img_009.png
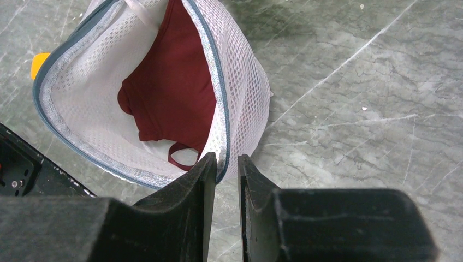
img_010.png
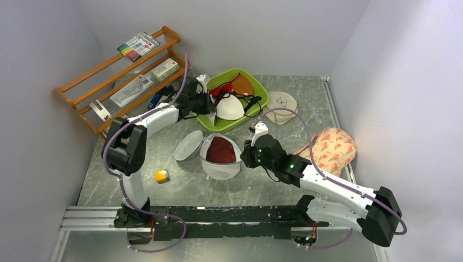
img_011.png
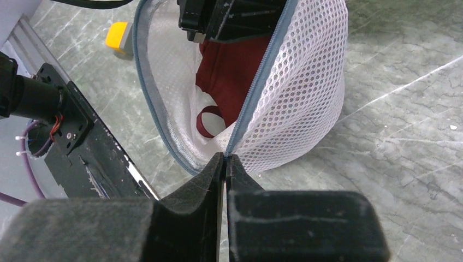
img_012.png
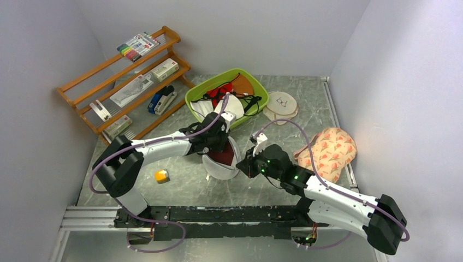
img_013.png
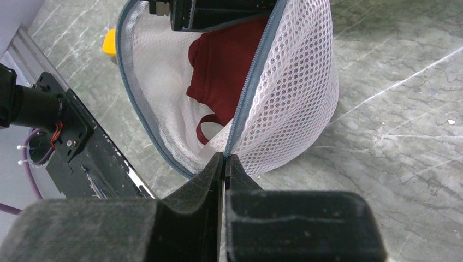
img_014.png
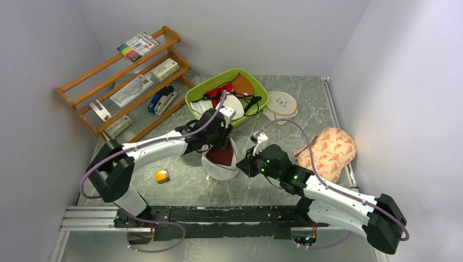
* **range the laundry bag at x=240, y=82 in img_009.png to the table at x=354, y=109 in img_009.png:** 14.1 cm.
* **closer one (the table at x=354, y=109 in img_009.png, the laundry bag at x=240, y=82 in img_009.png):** The laundry bag.
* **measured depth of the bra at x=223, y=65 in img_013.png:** 23.6 cm.
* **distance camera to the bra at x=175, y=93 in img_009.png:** 24.0 cm.
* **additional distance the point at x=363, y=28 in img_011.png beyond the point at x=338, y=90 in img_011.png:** 6.0 cm.
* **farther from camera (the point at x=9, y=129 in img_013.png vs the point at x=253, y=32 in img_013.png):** The point at x=9, y=129 in img_013.png.
